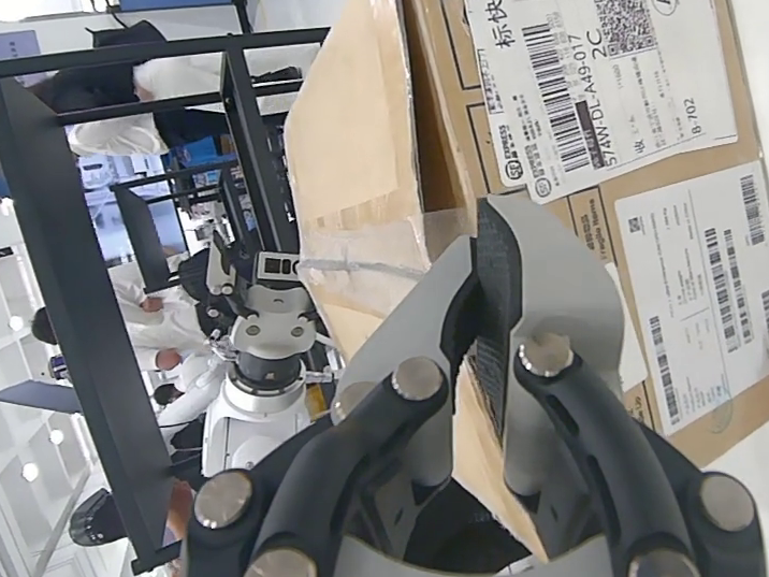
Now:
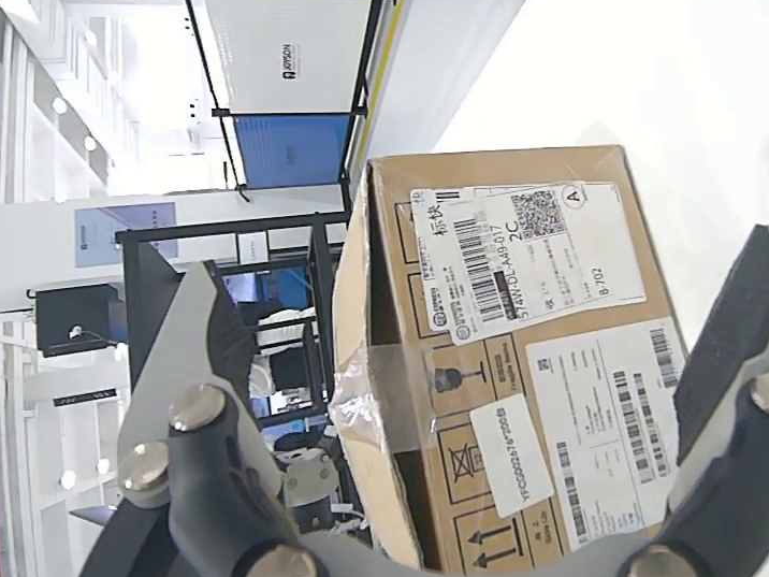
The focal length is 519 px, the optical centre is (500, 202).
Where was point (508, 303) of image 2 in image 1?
[594, 146]
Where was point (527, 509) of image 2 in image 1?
[623, 395]
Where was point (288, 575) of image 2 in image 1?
on the gripper
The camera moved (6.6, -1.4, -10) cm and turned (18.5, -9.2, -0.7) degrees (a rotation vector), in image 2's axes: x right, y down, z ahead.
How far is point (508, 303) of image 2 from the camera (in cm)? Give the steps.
Match in image 1: (594, 146)
Lens distortion: small
Without the rotation = (594, 146) rotated by (-18.5, 9.2, 0.7) degrees = (686, 319)
Shift in x = 686 - 508 = 178 px
Pixels from centre = 686 - 500 = 186 px
Depth = (focal length * move right - pixels from centre * move ahead) / shift = (519 * 6.6 - 186 * (-10)) / 178 = (3425.4 - (-1860)) / 178 = 5285.4 / 178 = 29.7 cm
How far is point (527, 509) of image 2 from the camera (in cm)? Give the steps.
Match in image 1: (623, 395)
Lens distortion: small
Without the rotation = (623, 395) rotated by (-18.5, 9.2, 0.7) degrees = (749, 645)
Shift in x = 749 - 527 = 222 px
Pixels from centre = 749 - 500 = 249 px
Depth = (focal length * move right - pixels from centre * move ahead) / shift = (519 * 6.6 - 249 * (-10)) / 222 = (3425.4 - (-2490)) / 222 = 5915.4 / 222 = 26.6 cm
